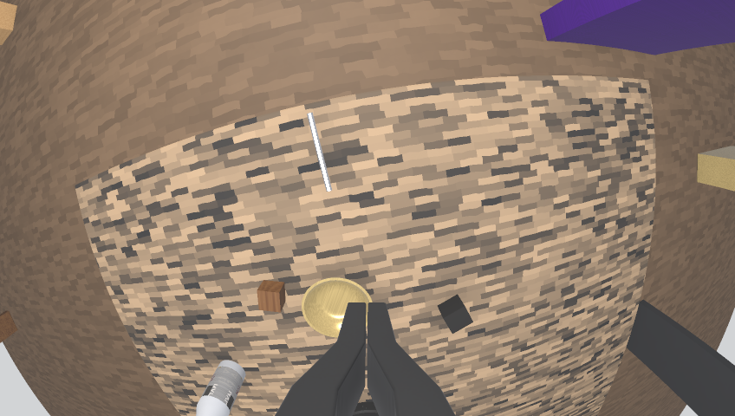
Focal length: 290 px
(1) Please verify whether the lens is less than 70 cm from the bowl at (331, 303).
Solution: yes
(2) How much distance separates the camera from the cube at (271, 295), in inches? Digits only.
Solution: 12.1
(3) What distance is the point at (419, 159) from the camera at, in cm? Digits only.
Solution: 30.7
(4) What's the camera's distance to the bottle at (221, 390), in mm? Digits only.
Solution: 302
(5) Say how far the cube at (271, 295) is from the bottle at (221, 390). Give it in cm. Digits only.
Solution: 16.5
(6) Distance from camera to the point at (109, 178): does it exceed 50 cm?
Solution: no
